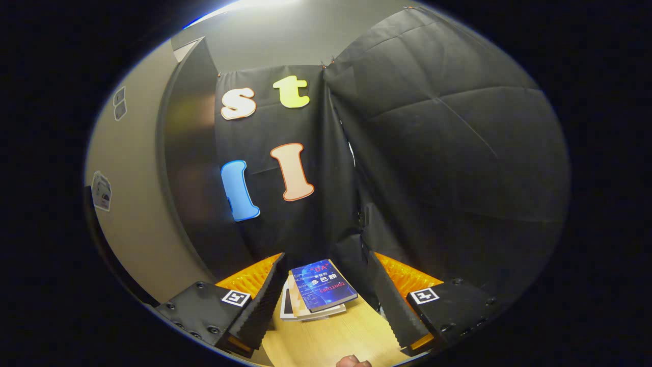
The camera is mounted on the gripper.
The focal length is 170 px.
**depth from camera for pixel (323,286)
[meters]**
Somewhere near 0.469 meters.

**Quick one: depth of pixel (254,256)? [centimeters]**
It's roughly 72.4 centimeters from the lens.

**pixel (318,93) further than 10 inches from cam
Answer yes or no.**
yes

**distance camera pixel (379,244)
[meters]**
0.786 meters.

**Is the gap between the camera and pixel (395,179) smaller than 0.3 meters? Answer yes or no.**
no

